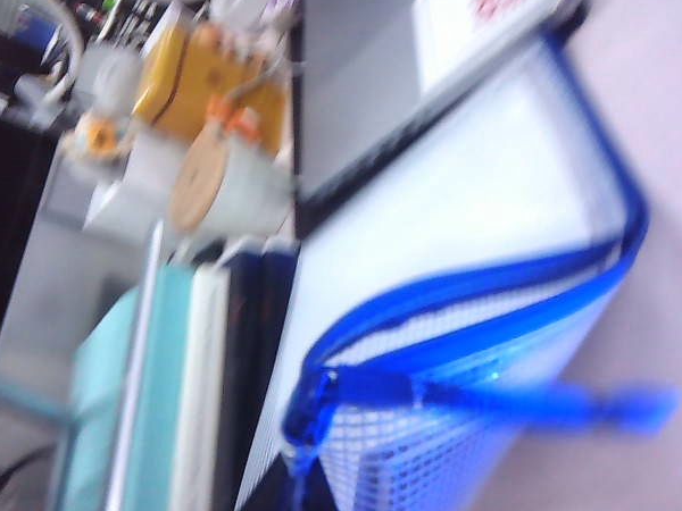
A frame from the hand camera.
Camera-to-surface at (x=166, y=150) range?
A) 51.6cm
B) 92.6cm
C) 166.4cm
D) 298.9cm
A
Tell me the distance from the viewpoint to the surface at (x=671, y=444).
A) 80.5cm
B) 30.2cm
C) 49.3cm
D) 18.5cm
D
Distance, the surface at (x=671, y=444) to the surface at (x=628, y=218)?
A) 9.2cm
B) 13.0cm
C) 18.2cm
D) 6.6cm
A
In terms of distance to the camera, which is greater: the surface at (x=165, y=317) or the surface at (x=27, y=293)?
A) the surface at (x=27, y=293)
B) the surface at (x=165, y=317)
A
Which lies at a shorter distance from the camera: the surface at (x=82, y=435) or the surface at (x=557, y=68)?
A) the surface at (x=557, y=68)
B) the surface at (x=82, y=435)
A
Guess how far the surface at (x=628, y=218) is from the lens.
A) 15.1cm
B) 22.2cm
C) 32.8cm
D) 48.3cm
B
